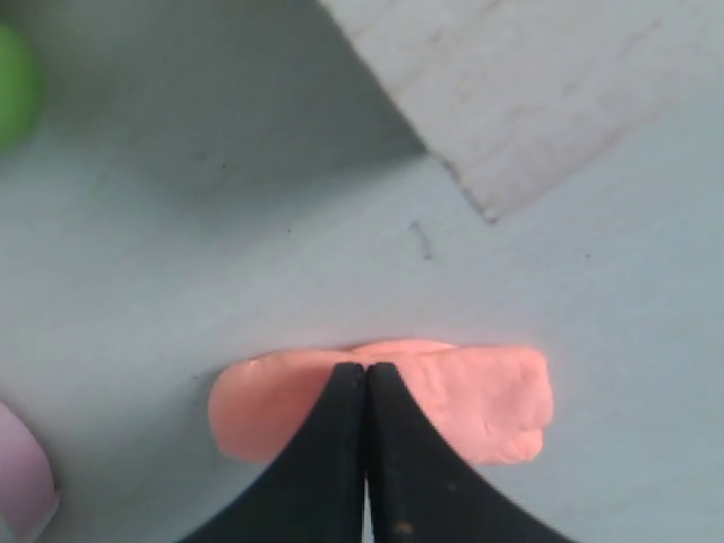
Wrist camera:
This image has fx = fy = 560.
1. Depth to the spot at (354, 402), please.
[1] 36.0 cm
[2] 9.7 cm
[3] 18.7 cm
2
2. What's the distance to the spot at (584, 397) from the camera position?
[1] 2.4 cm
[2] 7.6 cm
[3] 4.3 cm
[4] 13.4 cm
4
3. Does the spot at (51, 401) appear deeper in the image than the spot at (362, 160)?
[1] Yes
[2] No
1
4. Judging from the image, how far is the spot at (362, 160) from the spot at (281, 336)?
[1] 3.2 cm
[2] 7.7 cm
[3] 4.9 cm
3
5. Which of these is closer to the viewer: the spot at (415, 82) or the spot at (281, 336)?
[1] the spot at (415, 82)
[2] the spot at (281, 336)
1
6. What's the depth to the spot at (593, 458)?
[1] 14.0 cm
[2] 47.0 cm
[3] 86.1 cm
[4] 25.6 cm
1
